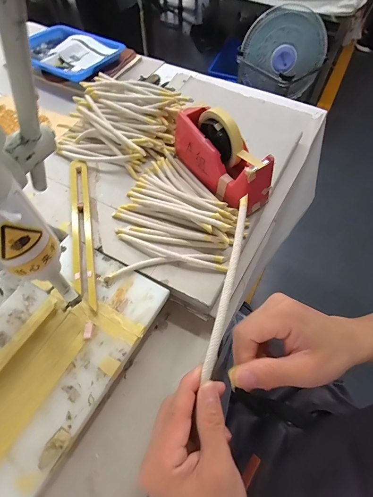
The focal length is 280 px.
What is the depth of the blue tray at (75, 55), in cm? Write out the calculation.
Endpoints: (29, 37), (113, 63)
Real size ≈ 25.5 cm
Size in the image = √((113 − 29)² + (63 − 37)²) = 88 px
Distance from the camera = focal length × real size / size in the image = 280 × 25.5 / 88 = 81.1 cm
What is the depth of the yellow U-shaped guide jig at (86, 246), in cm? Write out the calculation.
Endpoints: (79, 161), (89, 306)
Real size ≈ 24.8 cm
Size in the image = √((89 − 79)² + (306 − 161)²) = 145 px
Distance from the camera = focal length × real size / size in the image = 280 × 24.8 / 145 = 47.9 cm
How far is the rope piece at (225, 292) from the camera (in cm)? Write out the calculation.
Endpoints: (247, 195), (205, 382)
Real size ≈ 19.6 cm
Size in the image = √((247 − 205)² + (382 − 195)²) = 192 px
Distance from the camera = focal length × real size / size in the image = 280 × 19.6 / 192 = 28.6 cm
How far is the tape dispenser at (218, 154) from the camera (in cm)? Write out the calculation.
Endpoints: (178, 113), (268, 198)
Real size ≈ 21.1 cm
Size in the image = √((268 − 178)² + (198 − 113)²) = 124 px
Distance from the camera = focal length × real size / size in the image = 280 × 21.1 / 124 = 47.6 cm
